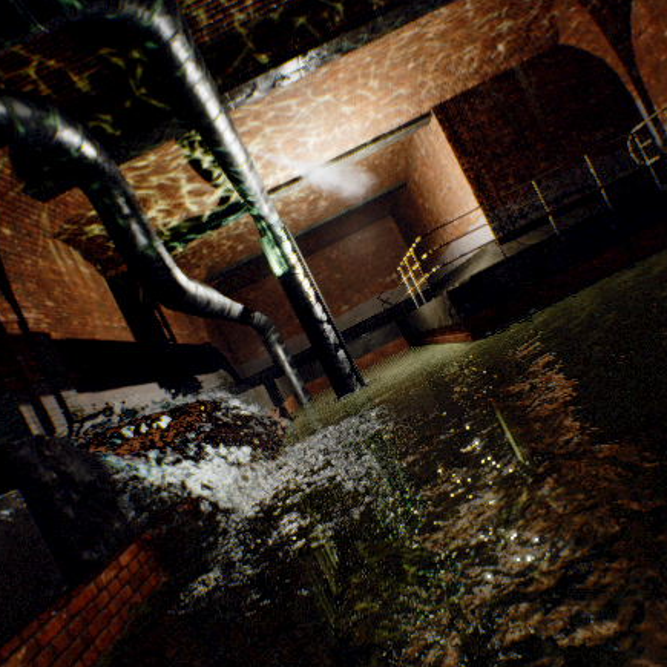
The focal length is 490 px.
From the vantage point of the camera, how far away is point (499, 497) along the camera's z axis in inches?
434

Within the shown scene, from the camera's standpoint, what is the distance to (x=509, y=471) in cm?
1144

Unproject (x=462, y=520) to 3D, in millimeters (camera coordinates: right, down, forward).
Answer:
(3091, 4491, 11461)

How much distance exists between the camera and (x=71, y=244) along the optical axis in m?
11.3

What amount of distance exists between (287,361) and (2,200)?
1068 cm

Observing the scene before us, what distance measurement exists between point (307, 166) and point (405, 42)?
388cm

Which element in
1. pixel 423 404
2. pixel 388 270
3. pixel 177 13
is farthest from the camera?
pixel 388 270

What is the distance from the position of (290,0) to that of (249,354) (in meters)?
16.9

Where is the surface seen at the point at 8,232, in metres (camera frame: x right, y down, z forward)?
(-5.02, -1.55, 7.83)

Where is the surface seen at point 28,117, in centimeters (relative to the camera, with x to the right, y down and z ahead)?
(-346, -244, 580)

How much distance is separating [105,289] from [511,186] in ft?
34.3

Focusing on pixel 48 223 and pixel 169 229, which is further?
pixel 169 229

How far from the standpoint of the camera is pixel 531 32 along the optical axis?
468 inches

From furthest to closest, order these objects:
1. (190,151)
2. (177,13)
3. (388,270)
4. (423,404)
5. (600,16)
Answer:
(388,270) → (423,404) → (600,16) → (190,151) → (177,13)

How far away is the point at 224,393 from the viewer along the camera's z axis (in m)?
16.0

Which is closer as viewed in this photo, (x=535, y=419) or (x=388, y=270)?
(x=535, y=419)

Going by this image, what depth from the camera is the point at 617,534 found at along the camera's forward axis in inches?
321

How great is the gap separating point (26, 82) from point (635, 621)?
1088 centimetres

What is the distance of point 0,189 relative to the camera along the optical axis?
24.5 ft

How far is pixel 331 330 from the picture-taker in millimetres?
12746

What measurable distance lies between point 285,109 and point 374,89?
2.30 m

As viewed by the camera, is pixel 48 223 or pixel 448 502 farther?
pixel 448 502

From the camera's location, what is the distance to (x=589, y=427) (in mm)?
10206
